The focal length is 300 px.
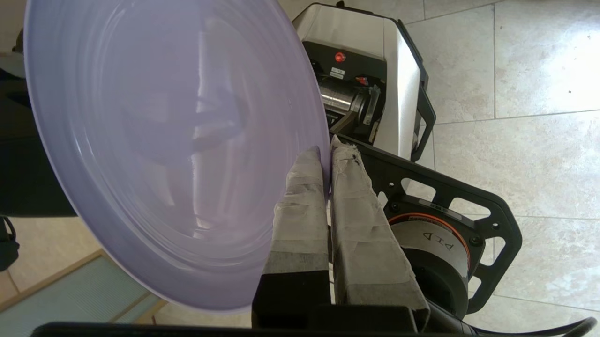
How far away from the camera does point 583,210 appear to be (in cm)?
89.7

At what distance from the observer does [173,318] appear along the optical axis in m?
2.143

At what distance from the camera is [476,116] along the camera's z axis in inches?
37.34

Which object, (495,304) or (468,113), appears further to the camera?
(495,304)

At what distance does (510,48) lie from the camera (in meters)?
0.852

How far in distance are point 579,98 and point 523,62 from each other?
0.172 metres

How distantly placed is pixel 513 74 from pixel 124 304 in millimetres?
2374

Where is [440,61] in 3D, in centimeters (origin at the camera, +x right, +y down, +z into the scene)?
(43.7, -34.2, 94.4)

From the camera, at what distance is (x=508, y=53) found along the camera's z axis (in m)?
0.857

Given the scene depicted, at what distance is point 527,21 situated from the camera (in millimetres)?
815

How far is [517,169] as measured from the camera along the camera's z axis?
3.090 feet

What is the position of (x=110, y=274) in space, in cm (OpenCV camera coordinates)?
(-137.6, 75.6, 216.6)

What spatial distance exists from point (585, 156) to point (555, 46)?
1.062ft

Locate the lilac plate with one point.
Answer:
(164, 140)

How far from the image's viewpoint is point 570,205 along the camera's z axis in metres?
0.909

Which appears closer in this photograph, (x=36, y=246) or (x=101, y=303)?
(x=101, y=303)

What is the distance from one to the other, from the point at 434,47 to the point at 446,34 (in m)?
0.047

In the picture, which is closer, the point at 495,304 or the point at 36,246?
the point at 495,304
